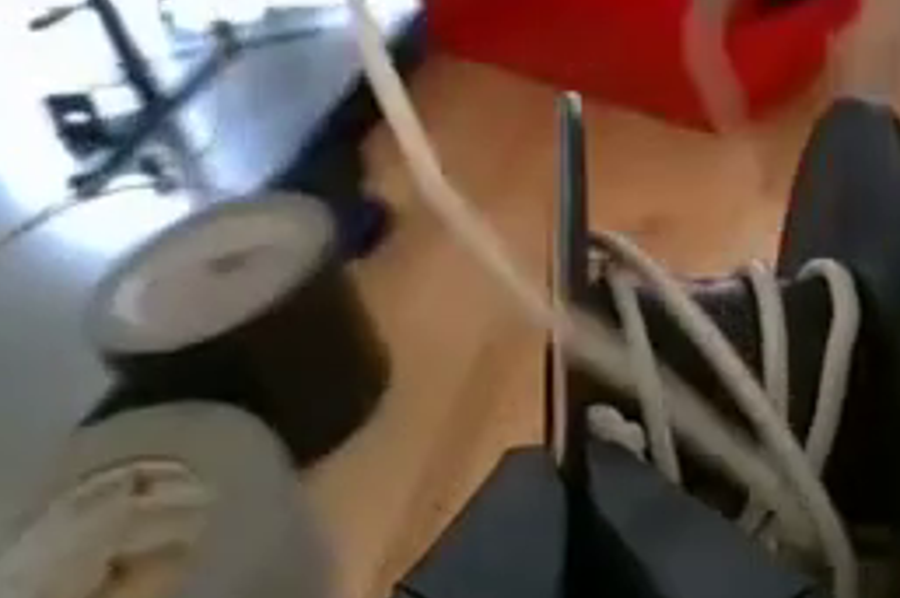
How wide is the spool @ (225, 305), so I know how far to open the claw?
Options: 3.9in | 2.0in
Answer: 3.9in
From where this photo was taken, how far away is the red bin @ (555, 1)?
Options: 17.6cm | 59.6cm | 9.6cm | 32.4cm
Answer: 59.6cm
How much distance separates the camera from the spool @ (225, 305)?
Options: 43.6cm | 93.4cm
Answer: 43.6cm
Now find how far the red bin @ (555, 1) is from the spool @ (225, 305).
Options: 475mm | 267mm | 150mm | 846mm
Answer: 267mm
